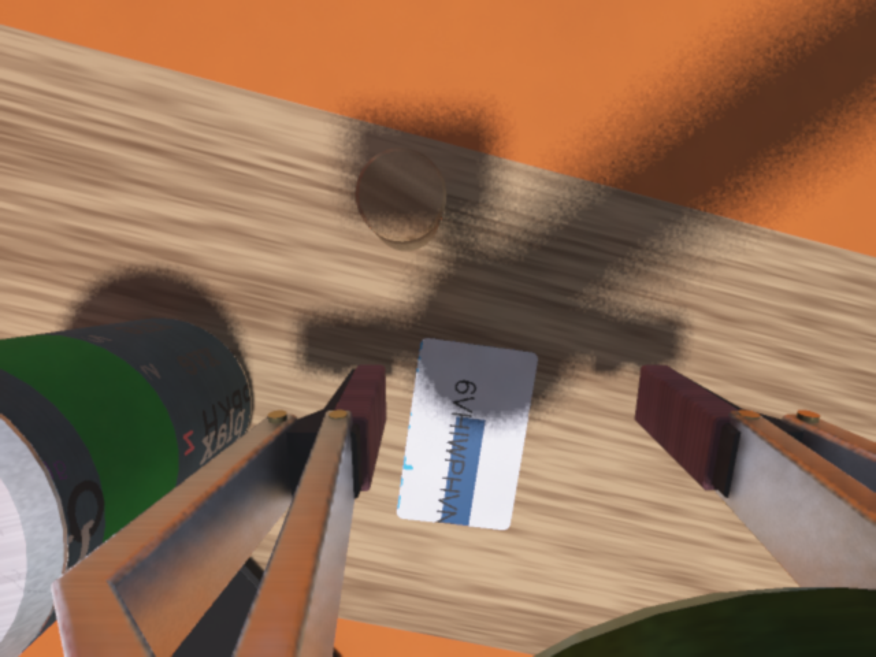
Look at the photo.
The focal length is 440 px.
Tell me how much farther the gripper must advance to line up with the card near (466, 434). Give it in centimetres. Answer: approx. 3.9 centimetres
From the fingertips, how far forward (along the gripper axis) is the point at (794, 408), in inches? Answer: approx. 1.8 inches
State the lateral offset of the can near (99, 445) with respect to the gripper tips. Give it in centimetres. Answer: left 10.8 centimetres
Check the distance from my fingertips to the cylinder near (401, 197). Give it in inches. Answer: approx. 3.0 inches
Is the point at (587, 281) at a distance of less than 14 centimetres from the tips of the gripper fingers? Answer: yes
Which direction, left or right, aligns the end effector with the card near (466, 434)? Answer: left
